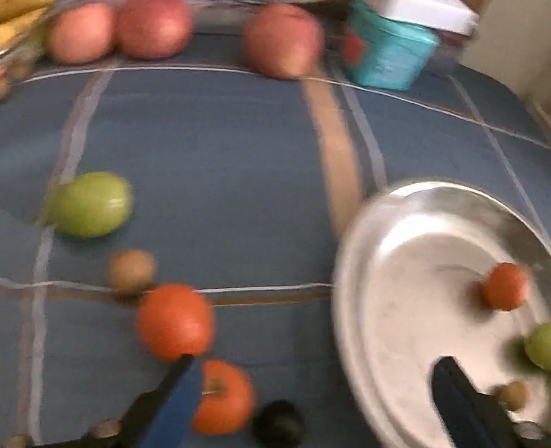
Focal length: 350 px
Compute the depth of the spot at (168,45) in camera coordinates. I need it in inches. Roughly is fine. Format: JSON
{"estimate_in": 11}
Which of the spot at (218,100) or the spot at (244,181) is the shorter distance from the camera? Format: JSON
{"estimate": "spot at (244,181)"}
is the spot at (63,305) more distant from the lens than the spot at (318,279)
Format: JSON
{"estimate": false}
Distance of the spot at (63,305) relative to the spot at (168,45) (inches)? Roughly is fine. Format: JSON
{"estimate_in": 10}
